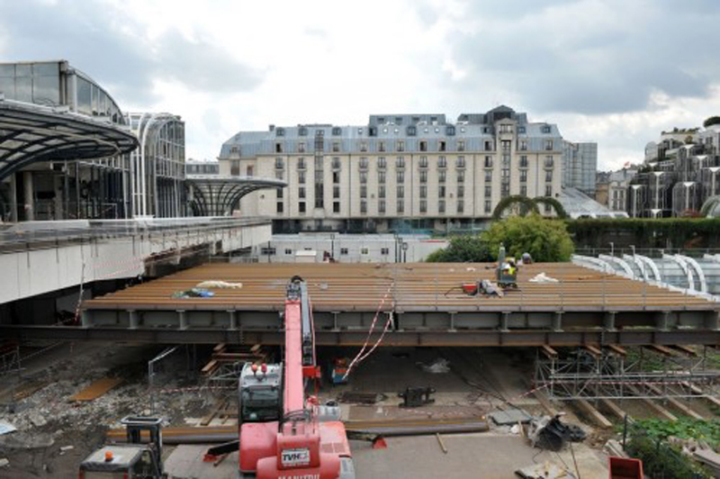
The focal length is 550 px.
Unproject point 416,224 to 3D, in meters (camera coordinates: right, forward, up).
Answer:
(7.80, 76.75, 2.06)

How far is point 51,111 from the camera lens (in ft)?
55.6

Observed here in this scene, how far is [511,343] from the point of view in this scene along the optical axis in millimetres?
17828

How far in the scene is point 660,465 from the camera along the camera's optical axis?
11.9 meters

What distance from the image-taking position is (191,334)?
1830 centimetres

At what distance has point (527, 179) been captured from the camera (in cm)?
7431

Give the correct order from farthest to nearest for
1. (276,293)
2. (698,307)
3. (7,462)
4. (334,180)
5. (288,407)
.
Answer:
(334,180) > (276,293) > (698,307) > (7,462) > (288,407)

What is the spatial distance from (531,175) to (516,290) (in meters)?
57.1

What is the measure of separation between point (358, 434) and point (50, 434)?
8.46m

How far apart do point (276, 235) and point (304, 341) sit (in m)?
52.7

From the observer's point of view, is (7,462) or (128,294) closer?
(7,462)

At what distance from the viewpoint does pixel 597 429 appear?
15164 millimetres

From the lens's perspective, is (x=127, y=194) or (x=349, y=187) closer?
(x=127, y=194)

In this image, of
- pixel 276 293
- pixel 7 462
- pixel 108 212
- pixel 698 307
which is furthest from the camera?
pixel 108 212

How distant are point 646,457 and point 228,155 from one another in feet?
238

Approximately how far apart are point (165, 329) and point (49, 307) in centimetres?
1164

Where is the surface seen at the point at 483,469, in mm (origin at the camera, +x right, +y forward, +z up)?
(2852, 12758, -5299)

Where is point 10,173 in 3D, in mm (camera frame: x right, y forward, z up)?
(-15542, 24609, 2940)

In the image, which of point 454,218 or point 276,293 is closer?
point 276,293

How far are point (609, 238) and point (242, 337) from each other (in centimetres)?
4685

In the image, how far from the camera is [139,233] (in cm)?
2359

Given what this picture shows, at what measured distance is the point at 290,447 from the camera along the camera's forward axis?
909cm

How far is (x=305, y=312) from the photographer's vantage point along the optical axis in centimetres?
1381
